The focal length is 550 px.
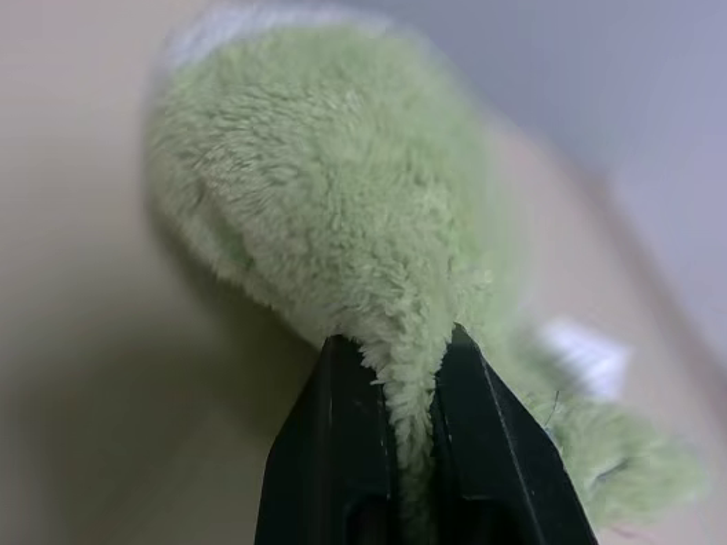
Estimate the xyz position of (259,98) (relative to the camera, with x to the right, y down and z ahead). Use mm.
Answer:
(-19, -31, 97)

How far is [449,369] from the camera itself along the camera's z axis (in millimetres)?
71

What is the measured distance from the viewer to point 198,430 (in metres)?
0.106

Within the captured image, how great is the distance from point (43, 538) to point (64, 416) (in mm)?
20

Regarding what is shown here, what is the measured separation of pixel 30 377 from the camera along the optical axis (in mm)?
94

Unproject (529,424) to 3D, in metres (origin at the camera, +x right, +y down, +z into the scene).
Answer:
(0.021, 0.019, 0.068)

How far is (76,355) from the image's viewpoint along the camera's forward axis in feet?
0.329

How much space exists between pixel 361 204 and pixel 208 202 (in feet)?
0.109

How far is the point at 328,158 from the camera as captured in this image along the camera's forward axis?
3.54 inches

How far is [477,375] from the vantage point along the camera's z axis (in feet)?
0.234

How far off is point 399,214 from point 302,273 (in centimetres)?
1.8

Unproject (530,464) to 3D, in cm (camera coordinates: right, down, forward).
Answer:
(1.9, 2.2, 6.3)

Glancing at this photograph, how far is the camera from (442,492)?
0.203 ft

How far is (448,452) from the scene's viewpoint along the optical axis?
0.063m

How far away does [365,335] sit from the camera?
7.4 cm

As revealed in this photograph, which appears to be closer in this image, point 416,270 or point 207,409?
point 416,270

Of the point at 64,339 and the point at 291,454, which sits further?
the point at 64,339

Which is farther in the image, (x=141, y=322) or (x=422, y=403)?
(x=141, y=322)

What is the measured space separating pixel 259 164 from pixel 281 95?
0.014 meters

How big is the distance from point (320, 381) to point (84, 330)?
59mm
